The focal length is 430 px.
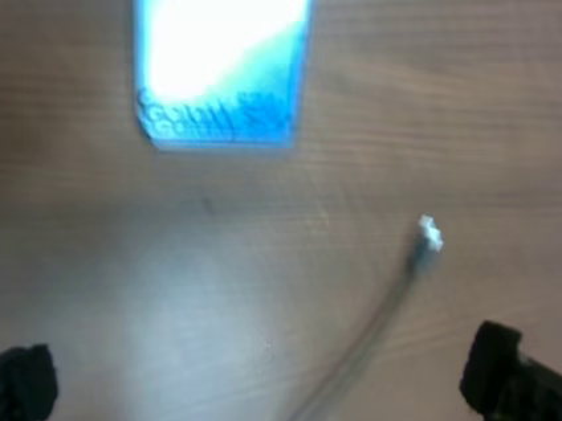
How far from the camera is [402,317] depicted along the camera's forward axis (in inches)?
12.04

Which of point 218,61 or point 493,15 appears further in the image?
point 493,15

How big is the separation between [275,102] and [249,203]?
0.183ft

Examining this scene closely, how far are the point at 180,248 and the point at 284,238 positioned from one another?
0.060 meters

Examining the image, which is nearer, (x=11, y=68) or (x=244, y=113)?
(x=11, y=68)

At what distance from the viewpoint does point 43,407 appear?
0.088 m

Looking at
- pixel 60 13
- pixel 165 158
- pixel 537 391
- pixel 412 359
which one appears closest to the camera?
pixel 537 391

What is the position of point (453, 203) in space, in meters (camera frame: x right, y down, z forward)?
(0.109, -0.005, 0.284)

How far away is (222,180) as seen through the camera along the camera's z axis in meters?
0.229

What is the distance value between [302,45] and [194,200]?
3.80 inches

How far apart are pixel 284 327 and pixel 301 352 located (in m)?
0.026

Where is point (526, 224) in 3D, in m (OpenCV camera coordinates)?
(0.169, 0.010, 0.311)

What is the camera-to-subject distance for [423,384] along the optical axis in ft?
1.112

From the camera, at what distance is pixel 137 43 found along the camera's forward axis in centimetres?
19.2

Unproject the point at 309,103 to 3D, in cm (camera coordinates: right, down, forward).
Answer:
(1.4, -5.6, 23.0)

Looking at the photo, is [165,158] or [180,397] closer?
[165,158]

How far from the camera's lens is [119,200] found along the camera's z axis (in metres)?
0.215

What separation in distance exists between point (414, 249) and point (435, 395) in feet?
0.460

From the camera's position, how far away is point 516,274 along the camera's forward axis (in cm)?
32.6

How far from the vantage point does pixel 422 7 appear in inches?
9.10

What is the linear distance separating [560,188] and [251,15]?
243mm

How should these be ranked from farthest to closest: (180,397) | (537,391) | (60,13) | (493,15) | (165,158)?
(180,397) → (493,15) → (165,158) → (60,13) → (537,391)

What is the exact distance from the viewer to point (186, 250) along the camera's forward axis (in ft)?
0.776
